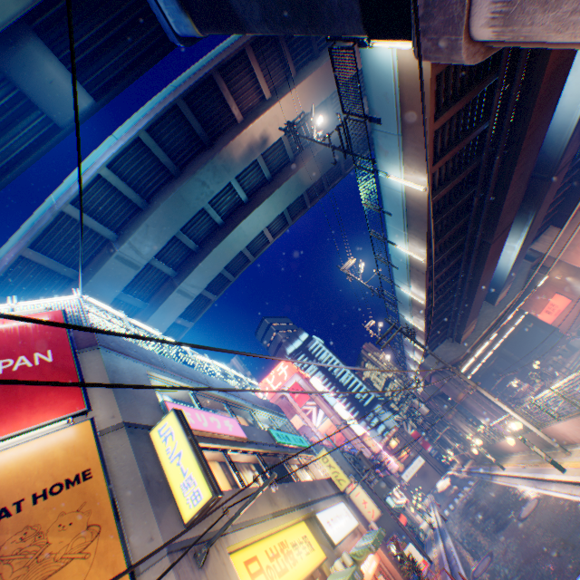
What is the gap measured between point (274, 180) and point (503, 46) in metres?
20.0

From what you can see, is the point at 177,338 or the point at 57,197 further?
the point at 177,338

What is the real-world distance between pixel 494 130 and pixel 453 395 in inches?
993

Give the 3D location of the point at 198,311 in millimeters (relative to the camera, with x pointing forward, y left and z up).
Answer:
(28547, 8966, -2096)

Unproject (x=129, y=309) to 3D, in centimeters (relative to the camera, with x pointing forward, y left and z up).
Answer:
(2348, 1303, -158)

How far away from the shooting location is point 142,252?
20.0 metres

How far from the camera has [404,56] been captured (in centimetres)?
834

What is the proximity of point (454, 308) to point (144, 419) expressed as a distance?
23855mm

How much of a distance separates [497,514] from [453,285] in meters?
13.5

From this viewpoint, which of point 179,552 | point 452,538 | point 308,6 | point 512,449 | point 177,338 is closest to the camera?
point 179,552

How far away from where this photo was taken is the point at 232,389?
3799 mm

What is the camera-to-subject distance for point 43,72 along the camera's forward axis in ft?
47.8

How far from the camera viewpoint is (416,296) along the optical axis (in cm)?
1991

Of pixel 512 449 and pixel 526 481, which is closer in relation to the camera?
pixel 526 481

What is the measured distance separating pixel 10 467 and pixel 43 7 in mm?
19579

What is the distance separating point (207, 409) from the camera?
13.6 meters

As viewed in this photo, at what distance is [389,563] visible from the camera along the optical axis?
48.9 ft

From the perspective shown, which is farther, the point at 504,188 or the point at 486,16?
the point at 504,188

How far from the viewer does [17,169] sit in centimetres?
1597

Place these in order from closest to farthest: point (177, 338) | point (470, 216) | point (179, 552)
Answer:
point (179, 552) < point (470, 216) < point (177, 338)

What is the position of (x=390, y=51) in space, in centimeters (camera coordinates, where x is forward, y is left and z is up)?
(851, -294, 701)

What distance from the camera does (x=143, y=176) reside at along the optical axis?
19.0m

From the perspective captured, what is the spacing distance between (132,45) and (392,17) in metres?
16.3
